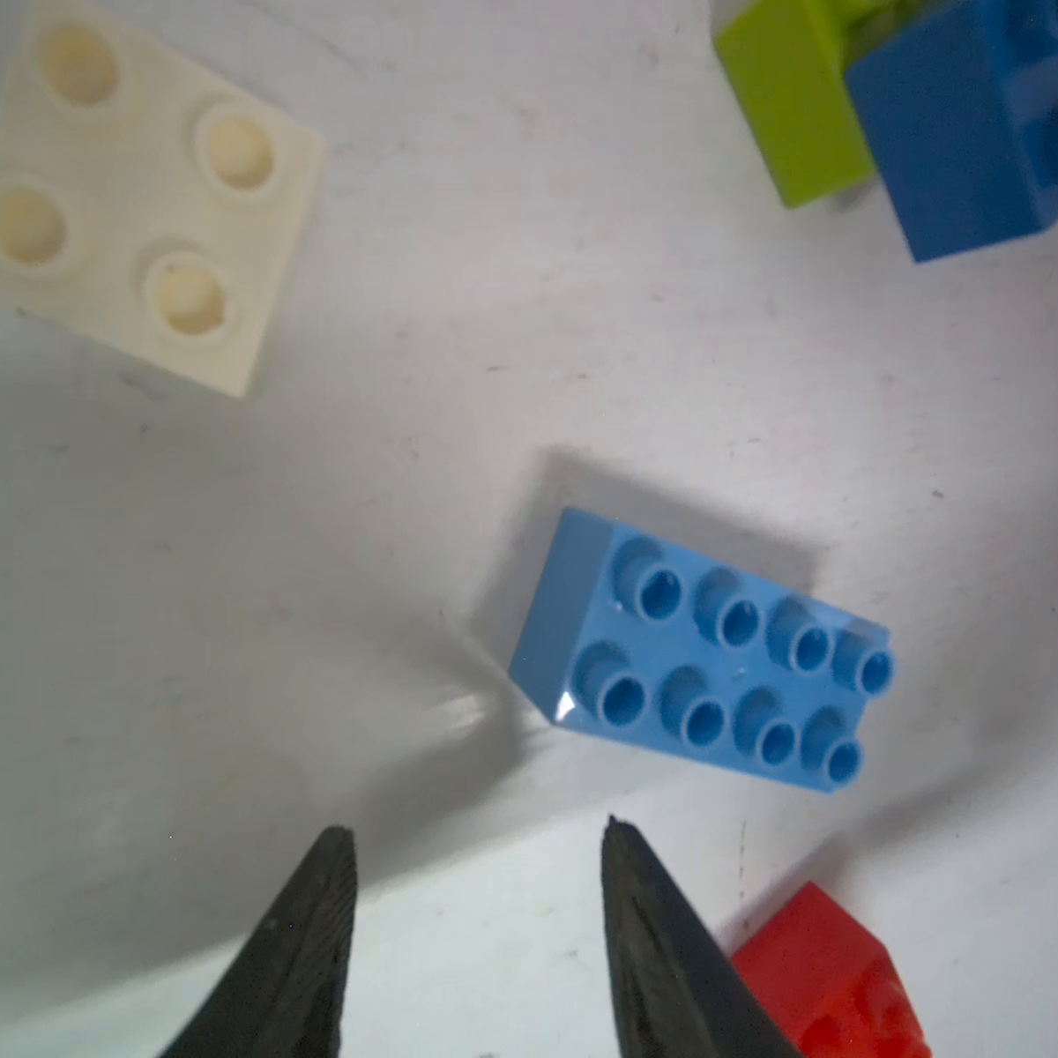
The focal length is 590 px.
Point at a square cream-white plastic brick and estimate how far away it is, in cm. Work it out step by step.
Location: (137, 197)
Opposite edges: (85, 336), (192, 60)
Span in pixels = sqrt((192 - 85)^2 + (336 - 60)^2) = 296 px
Physical span ≈ 3.1 cm
Distance from the camera = focal length * physical span / span in pixels = 590 * 3.1 / 296 = 6.2 cm
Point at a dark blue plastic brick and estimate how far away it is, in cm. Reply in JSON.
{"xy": [1022, 127], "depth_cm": 8.0}
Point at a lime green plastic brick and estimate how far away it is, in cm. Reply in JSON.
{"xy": [790, 100], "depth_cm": 9.9}
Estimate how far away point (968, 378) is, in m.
0.131
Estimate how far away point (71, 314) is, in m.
0.066
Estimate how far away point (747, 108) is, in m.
0.105
